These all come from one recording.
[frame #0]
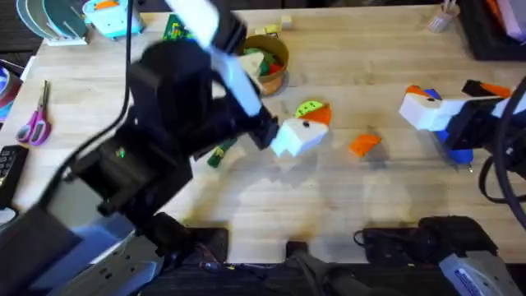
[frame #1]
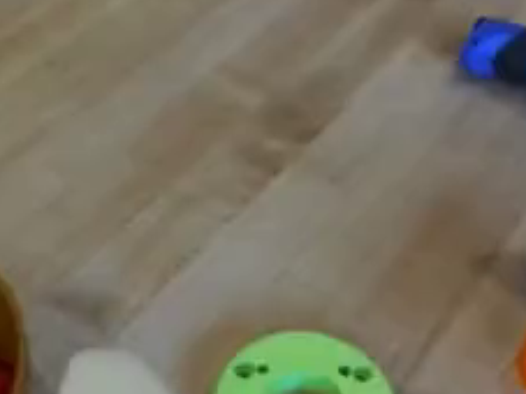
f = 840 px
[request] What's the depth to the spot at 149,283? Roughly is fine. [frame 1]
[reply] ~47 cm
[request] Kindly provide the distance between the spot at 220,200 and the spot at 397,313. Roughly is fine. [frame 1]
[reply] ~13 cm
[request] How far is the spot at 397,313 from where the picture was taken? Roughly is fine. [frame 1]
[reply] ~46 cm
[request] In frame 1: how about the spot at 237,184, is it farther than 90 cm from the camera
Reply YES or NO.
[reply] NO
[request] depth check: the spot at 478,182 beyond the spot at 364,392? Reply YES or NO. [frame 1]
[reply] YES
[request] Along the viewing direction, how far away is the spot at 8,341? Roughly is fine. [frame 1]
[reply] ~35 cm
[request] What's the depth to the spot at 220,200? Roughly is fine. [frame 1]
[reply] ~51 cm
